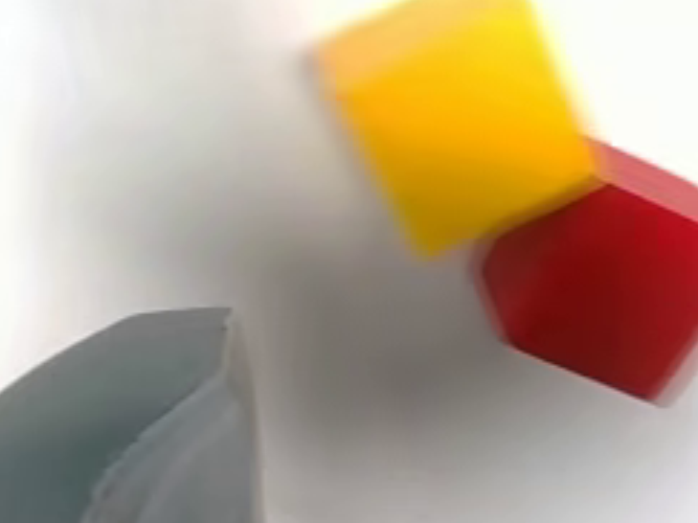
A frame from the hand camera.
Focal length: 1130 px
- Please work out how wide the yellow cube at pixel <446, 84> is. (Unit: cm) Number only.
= 4
